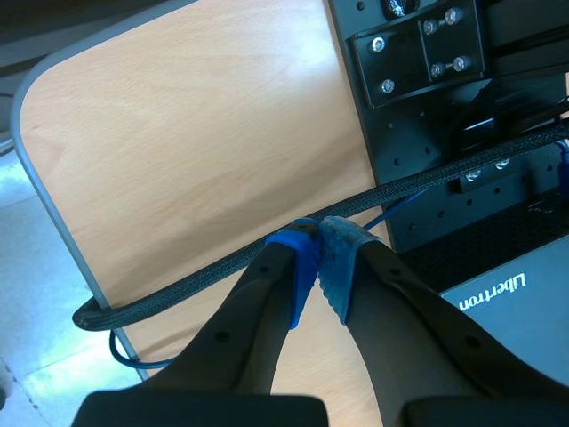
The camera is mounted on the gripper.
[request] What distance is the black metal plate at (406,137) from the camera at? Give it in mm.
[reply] 286
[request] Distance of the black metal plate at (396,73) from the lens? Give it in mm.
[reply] 260
